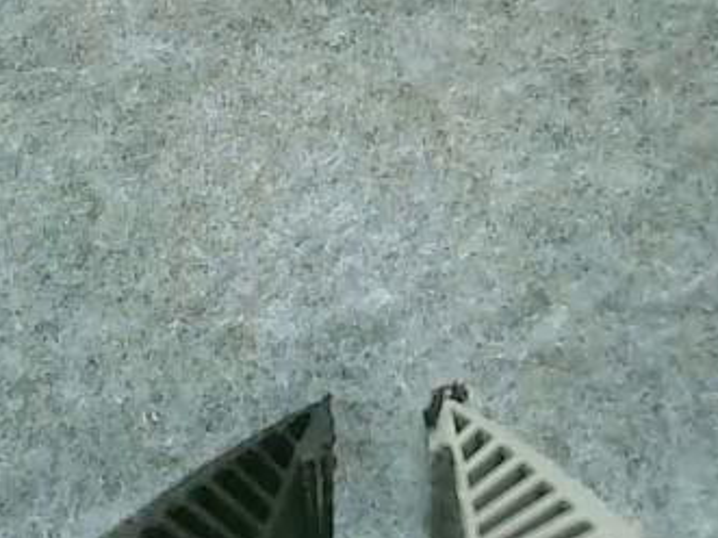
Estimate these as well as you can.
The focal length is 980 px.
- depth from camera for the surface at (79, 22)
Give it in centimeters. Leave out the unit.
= 21.2
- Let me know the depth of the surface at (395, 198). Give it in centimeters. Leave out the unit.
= 17.4
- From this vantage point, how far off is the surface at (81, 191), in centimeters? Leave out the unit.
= 19.8
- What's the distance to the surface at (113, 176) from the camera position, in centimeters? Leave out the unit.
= 19.6
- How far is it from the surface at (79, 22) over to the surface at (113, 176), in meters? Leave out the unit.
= 0.039
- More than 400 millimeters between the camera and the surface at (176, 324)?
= No.
